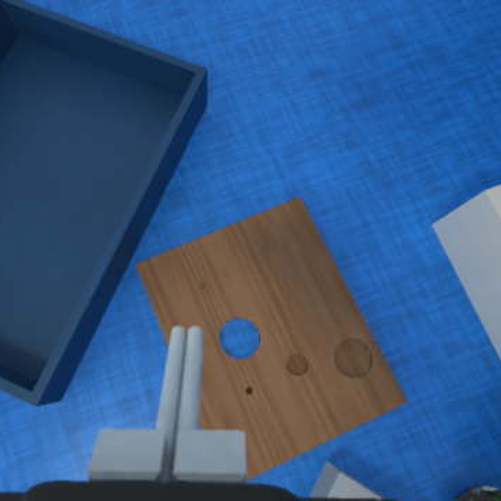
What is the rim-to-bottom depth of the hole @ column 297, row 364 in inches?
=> 0.2
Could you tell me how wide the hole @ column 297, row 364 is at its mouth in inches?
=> 0.7
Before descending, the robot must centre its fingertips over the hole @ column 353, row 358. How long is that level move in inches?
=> 5.1
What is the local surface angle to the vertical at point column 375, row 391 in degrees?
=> 90
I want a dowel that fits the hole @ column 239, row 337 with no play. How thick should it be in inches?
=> 1.4
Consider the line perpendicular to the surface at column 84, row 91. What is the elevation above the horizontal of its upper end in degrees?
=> 90
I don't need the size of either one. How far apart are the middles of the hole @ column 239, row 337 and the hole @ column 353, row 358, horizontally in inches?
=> 3.9
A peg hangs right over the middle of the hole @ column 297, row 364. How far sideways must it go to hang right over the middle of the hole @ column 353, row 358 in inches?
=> 1.9
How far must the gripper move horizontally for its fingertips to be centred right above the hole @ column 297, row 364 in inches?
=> 3.2
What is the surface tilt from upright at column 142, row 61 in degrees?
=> 0
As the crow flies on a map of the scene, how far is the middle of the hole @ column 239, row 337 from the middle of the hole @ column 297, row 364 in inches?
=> 2.1
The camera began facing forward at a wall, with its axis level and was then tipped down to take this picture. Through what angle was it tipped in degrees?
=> 74
